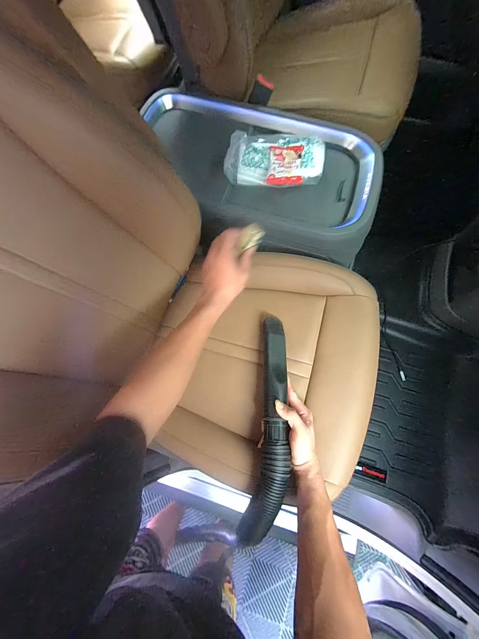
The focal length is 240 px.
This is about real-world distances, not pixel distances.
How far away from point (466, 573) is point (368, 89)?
1.283m

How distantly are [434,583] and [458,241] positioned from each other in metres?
0.988

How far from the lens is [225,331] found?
0.554 metres

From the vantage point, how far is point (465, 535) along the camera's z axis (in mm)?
610

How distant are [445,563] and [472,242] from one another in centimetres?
85.3

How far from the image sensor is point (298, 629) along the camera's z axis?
0.948ft

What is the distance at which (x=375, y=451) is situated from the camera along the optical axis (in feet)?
2.500

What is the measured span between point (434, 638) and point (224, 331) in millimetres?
919

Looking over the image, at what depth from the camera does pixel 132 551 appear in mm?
563

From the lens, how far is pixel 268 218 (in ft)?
2.061

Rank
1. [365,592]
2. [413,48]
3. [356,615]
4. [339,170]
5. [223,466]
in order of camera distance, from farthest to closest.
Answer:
1. [365,592]
2. [413,48]
3. [339,170]
4. [223,466]
5. [356,615]

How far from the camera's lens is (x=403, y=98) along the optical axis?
2.187ft

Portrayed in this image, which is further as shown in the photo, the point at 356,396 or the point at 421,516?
the point at 421,516

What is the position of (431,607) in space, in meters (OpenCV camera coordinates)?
(0.543, 0.816, 0.694)

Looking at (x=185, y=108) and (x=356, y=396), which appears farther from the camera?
(x=185, y=108)

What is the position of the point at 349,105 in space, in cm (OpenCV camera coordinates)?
(32.1, -62.3, 71.2)

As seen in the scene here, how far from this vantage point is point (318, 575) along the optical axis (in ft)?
1.024

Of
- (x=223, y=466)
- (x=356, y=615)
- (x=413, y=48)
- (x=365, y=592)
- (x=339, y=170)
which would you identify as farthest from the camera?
(x=365, y=592)

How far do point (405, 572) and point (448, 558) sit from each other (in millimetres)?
248

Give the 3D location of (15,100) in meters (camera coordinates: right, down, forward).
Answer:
(-0.289, -0.283, 0.316)

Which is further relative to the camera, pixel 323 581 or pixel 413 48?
pixel 413 48

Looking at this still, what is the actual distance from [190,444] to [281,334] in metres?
0.282

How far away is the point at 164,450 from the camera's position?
18.00 inches
